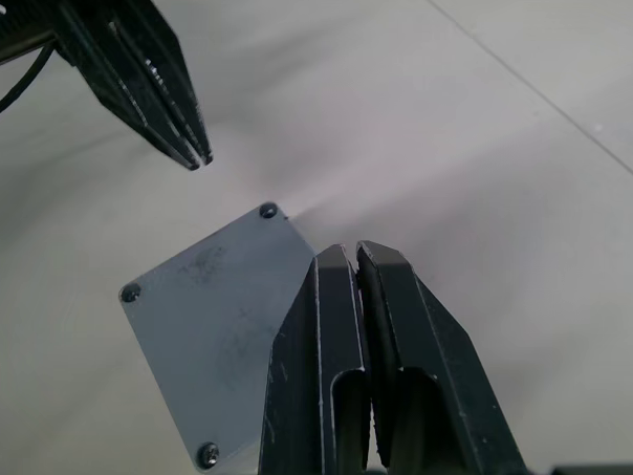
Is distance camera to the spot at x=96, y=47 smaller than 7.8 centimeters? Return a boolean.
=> False
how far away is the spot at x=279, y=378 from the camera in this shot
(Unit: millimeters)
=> ~61 millimeters
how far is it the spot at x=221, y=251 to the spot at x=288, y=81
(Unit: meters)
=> ~0.183 meters
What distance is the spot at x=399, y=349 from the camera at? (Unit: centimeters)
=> ~6.2 centimeters
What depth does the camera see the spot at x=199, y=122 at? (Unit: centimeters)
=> ~13.1 centimeters
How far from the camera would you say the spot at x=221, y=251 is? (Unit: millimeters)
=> ~158 millimeters
